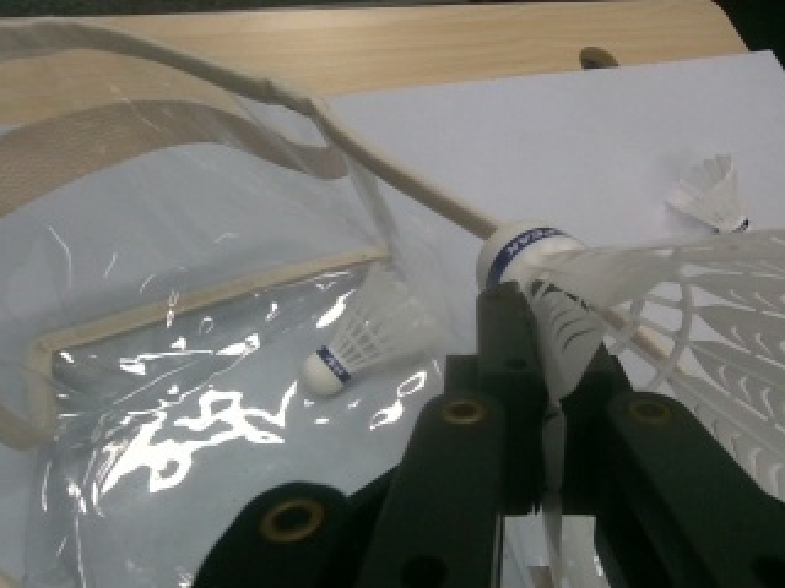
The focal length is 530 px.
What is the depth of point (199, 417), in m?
0.29
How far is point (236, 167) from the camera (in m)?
0.34
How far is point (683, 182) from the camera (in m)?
0.49
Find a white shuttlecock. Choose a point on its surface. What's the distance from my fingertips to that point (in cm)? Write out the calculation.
Where the fingertips would meet: at (519, 329), depth: about 11.4 cm
White shuttlecock: at (702, 197), depth: about 44.7 cm
Ahead = object depth - fingertip depth = 44.7 - 11.4 = 33.3 cm
Right of the fingertips: about 18.3 cm
Down from the fingertips: about -8.9 cm
Total distance = sqrt(ahead^2 + right^2 + down^2) = sqrt(33.3^2 + 18.3^2 + (-8.9)^2) = 39.0 cm
